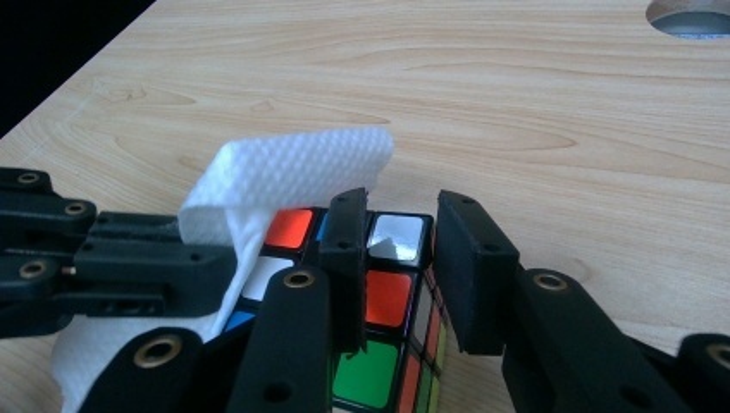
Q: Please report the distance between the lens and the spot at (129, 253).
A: 9.8 cm.
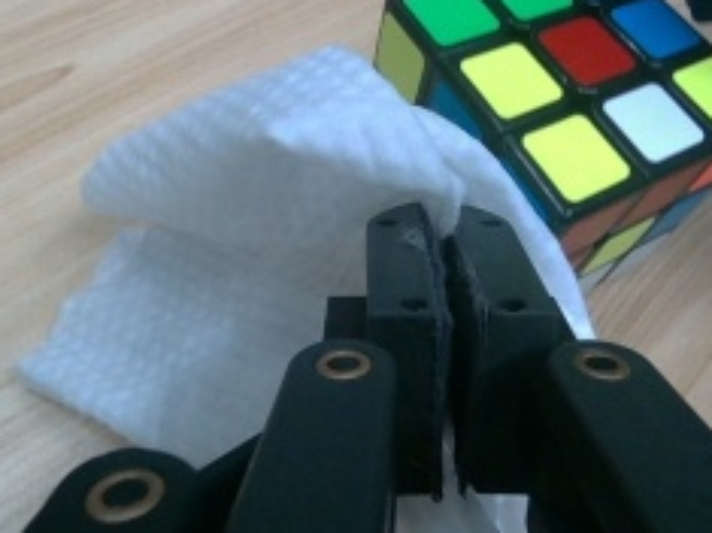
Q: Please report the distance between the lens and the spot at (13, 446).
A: 12.9 cm.
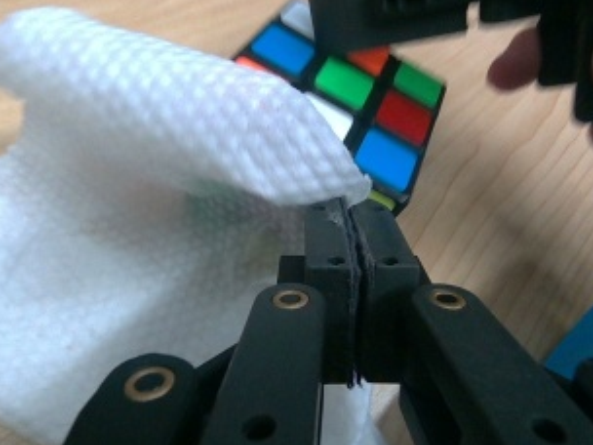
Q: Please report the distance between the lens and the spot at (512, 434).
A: 4.4 cm.
